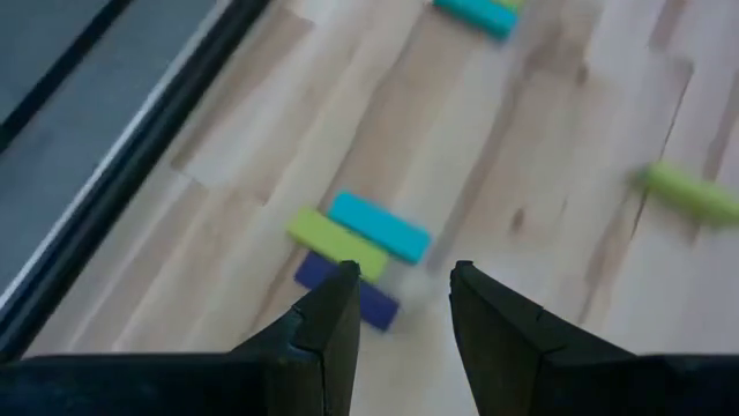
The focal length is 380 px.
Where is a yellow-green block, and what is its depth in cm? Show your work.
Pixel: (314, 230)
Edge pixels: (293, 218), (383, 270)
Apparent size = √((383 - 293)² + (270 - 218)²) = 104 px
True size ≈ 7.6 cm
Depth = focal length · true size / apparent size = 380 · 7.6 / 104 = 27.8 cm
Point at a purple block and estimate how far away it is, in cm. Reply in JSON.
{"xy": [378, 305], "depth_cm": 26.1}
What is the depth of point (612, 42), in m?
0.33
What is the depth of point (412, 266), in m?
0.28
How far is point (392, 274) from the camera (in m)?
0.28
